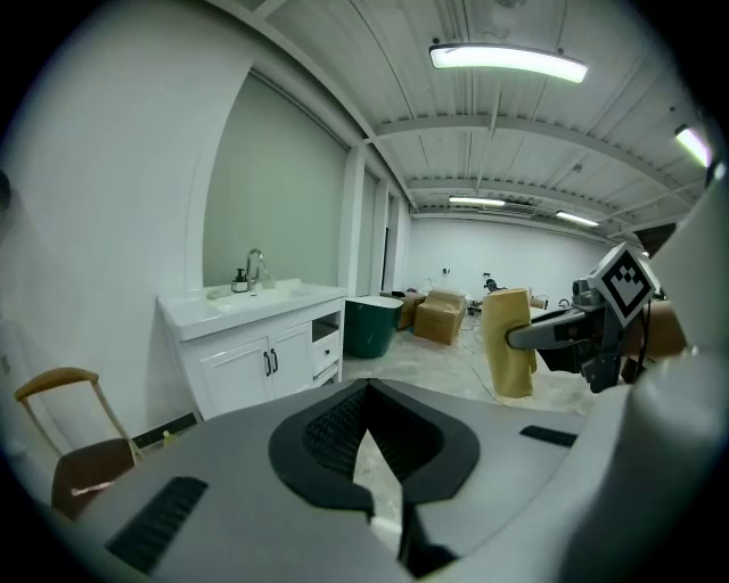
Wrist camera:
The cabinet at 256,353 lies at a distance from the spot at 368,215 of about 2.80 m.
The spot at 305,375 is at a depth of 0.94 m.
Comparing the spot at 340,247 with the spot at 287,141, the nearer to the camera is the spot at 287,141.
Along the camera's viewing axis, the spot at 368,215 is 2.86 m out.
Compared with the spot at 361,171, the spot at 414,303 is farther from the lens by 0.56 m.
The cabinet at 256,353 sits 0.64 m from the camera.
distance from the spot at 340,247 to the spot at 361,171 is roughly 1.16 m
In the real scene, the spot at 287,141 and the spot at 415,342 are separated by 2.75 m, point to point.
